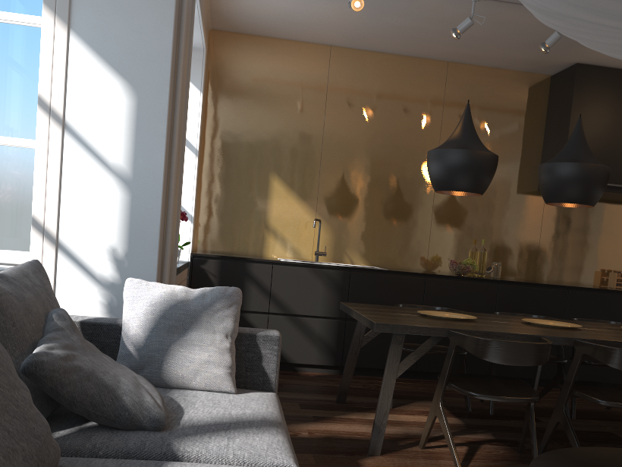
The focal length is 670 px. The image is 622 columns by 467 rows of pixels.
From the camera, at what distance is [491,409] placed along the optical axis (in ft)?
14.6

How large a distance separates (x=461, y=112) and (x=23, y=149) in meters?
17.2

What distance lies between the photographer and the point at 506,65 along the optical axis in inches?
244

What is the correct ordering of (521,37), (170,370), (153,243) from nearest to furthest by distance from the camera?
1. (170,370)
2. (153,243)
3. (521,37)

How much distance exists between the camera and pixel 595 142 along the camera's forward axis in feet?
19.3

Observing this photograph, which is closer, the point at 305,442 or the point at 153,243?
the point at 153,243

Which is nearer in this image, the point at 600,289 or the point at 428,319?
the point at 428,319

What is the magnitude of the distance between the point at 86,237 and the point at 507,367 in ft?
12.5

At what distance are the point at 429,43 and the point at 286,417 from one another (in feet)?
11.3

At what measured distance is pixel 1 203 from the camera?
798 inches

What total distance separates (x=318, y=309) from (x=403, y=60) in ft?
7.94

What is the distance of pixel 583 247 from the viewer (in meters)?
6.38

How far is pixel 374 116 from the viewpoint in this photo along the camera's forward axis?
615 centimetres

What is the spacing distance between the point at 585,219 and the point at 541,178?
266 cm

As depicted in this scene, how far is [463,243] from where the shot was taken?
20.5ft

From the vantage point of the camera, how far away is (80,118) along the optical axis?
3.10 meters

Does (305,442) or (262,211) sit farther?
(262,211)

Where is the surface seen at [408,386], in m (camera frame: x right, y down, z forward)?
(0.77, 1.20, 5.18)

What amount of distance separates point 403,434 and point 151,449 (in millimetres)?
2206

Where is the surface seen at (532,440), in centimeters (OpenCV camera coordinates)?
(113, 106, 332)

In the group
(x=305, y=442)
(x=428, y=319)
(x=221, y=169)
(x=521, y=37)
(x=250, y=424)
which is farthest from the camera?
(x=221, y=169)

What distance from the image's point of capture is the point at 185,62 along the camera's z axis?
385 centimetres

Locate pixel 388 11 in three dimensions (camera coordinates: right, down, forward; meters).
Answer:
(0.58, -1.62, 5.14)
